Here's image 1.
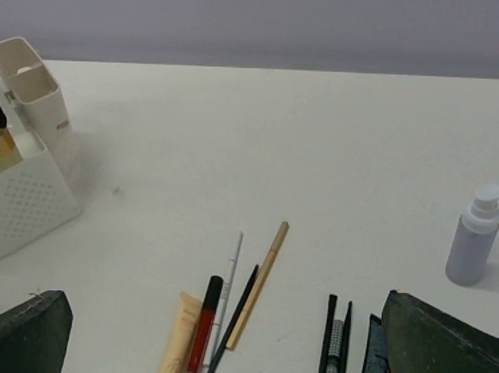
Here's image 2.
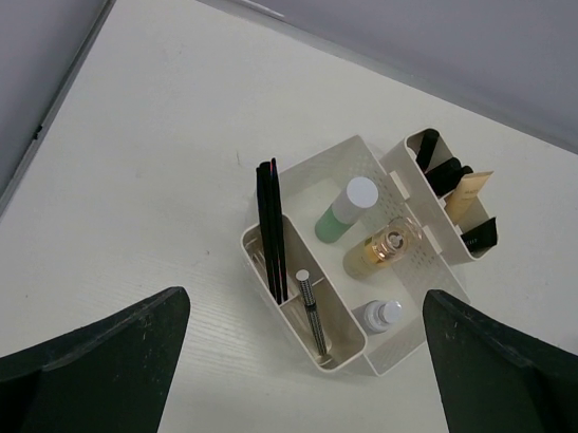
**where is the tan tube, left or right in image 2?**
right

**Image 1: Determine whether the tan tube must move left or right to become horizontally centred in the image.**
right

